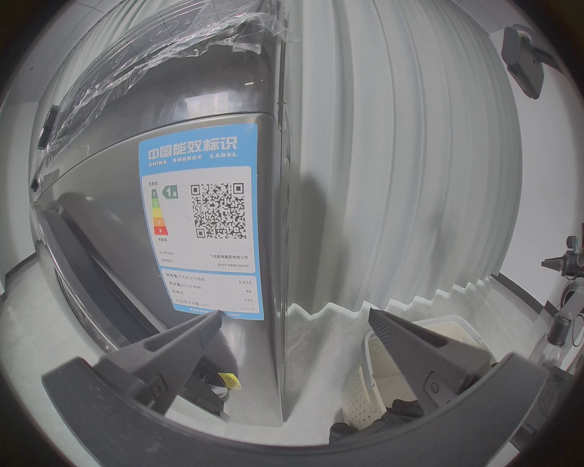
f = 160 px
Looking at this photo, what's the depth of pixel (159, 184)?
A. 304 millimeters B. 33 millimeters C. 145 millimeters D. 69 millimeters
D
If you stretched a string from pixel (343, 195) straight to pixel (156, 297), how long would it be?
A. 184 millimeters B. 662 millimeters C. 349 millimeters D. 97 millimeters
B
From this vantage point, how far off is pixel (318, 308)?
A. 485 millimeters B. 779 millimeters
B
I'd like the distance from the camera to pixel (341, 179).
A. 594 millimeters B. 1287 millimeters
A
